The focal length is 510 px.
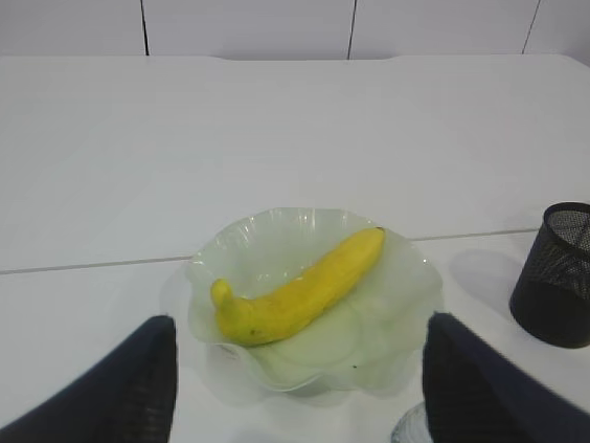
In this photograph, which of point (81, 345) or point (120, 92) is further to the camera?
point (120, 92)

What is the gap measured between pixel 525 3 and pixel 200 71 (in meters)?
0.69

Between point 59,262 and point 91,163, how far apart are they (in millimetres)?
193

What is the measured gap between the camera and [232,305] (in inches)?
15.14

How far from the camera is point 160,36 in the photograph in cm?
96.9

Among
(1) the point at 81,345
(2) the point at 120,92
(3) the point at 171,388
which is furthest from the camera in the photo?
(2) the point at 120,92

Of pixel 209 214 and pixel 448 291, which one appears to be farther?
pixel 209 214

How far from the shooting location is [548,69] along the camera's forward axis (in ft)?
3.52

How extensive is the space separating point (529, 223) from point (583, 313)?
200mm

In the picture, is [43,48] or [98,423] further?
[43,48]

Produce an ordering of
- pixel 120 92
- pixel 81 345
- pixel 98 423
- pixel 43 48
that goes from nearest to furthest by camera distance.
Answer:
pixel 98 423 < pixel 81 345 < pixel 120 92 < pixel 43 48

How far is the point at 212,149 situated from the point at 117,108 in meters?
0.20

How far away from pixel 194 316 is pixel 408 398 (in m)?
0.18

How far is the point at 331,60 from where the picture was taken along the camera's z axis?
1040 mm

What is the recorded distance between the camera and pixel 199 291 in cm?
42.8

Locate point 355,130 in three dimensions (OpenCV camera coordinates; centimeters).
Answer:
(9.3, -14.1, 79.4)

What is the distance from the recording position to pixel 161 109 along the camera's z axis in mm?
809

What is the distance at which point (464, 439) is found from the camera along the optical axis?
3.78 inches

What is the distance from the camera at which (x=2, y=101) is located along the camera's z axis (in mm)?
792

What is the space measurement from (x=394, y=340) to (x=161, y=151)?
1.396 feet

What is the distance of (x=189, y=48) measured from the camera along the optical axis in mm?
994

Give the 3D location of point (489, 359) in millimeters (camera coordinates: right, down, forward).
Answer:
(35, 25, 95)

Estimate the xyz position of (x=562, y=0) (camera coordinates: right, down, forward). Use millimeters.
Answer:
(560, -463, 1086)
